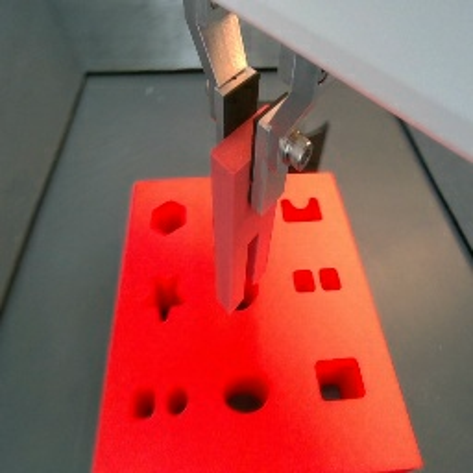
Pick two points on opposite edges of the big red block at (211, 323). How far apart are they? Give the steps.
Real span: about 22.5 cm
Edges: (115, 323), (377, 323)
Apparent span = 377 - 115 = 262 px
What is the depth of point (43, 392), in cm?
26.4
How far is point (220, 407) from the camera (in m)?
0.214
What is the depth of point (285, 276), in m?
0.269
